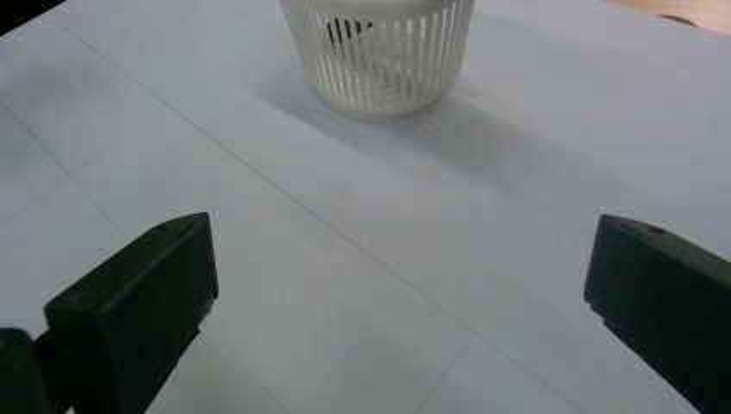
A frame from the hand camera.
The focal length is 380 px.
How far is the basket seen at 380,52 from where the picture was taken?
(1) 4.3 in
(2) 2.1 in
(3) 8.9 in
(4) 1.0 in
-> 3
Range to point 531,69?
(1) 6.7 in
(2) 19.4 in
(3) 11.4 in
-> 3
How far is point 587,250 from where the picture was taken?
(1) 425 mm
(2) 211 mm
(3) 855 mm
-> 2
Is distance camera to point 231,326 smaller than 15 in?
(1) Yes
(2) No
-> 1
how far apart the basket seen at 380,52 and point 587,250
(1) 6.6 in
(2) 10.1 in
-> 1
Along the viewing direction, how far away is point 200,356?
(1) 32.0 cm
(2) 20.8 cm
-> 2
